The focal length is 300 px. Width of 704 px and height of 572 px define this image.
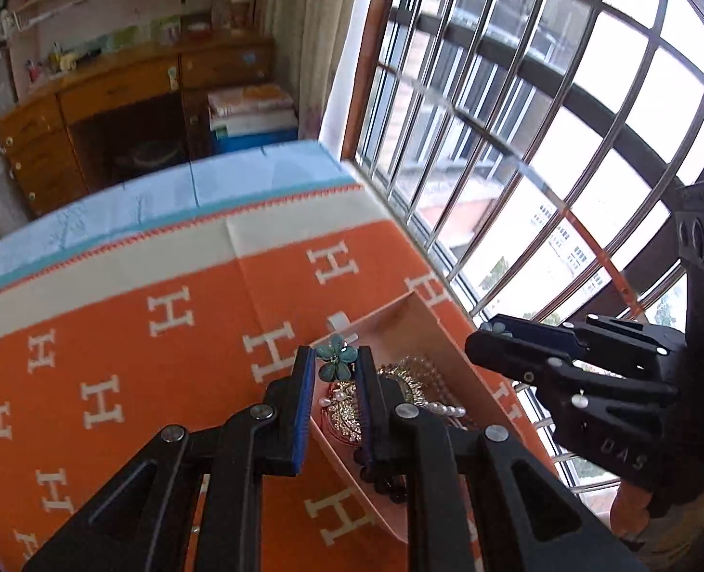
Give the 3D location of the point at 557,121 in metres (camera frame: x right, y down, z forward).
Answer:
(0.377, -0.290, 0.376)

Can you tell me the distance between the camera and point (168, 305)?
237mm

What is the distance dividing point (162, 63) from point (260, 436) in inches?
45.49

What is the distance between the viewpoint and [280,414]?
0.079 metres

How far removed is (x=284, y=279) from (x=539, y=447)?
12.20 inches

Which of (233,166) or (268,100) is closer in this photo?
(233,166)

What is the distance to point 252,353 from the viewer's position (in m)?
0.232

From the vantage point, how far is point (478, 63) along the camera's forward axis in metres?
0.471

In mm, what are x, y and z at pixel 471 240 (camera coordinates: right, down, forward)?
(295, -111, 684)

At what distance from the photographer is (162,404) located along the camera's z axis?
0.616ft

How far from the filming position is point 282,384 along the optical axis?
0.308 ft

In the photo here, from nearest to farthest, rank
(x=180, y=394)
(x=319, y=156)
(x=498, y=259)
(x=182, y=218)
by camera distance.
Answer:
(x=180, y=394)
(x=182, y=218)
(x=319, y=156)
(x=498, y=259)

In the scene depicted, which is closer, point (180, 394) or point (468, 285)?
point (180, 394)

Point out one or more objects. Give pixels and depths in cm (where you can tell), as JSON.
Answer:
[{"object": "teal flower earring", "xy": [336, 355], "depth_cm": 12.5}, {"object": "orange H-print blanket", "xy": [116, 357], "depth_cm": 19.6}, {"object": "window", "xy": [536, 130]}, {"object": "pink box", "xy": [394, 319], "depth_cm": 26.2}]

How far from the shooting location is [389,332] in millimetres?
261

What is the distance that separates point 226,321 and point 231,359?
3.6 centimetres

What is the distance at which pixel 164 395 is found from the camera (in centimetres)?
19.3

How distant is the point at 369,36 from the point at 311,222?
2.403ft
